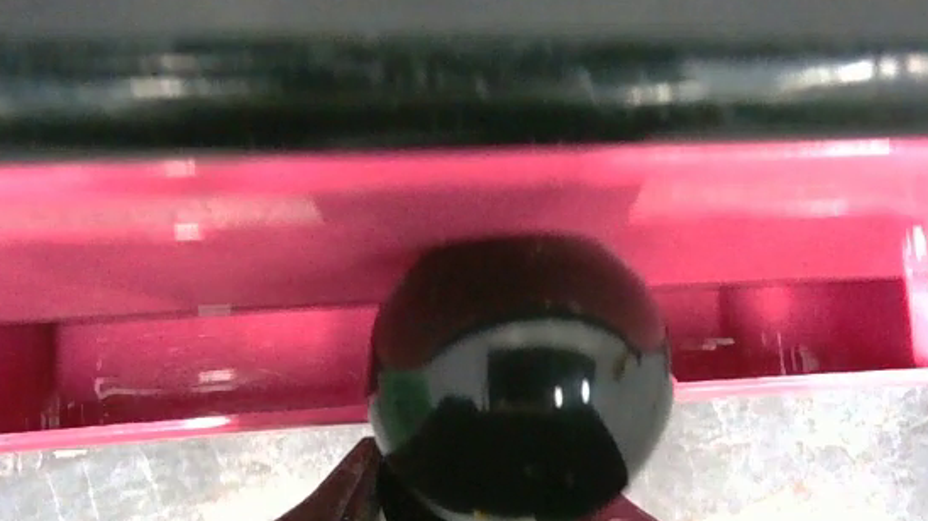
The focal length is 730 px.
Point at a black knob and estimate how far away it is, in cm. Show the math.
Location: (520, 398)
Opposite edges: (373, 389), (671, 389)
Span in pixels = 671 − 373 = 298 px
Actual span ≈ 2.9 cm
Depth = focal length × actual span / span in pixels = 730 × 2.9 / 298 = 7.1 cm
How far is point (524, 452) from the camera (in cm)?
6.8
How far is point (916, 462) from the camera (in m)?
0.242
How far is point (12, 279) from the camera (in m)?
0.069
